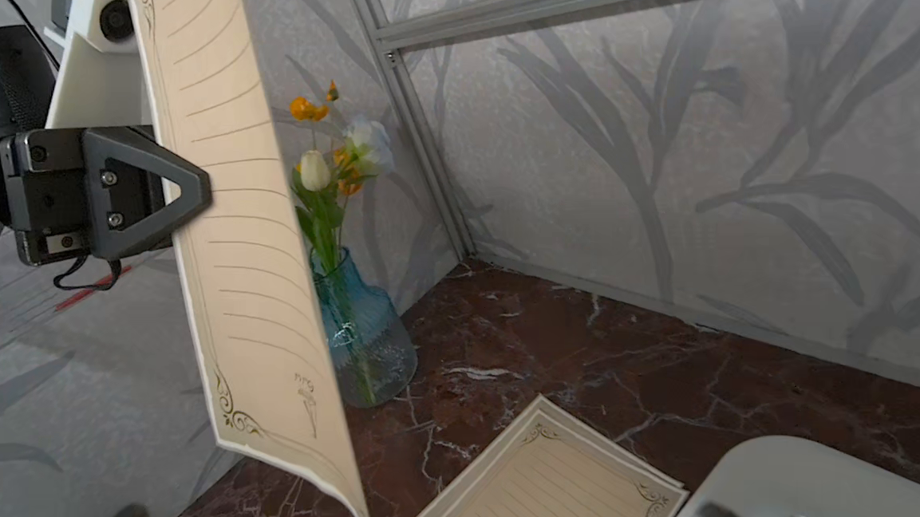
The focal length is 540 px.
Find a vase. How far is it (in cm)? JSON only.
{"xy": [365, 329], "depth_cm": 72.4}
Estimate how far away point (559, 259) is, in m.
0.844
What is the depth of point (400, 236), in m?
0.950
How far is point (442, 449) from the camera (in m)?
0.644
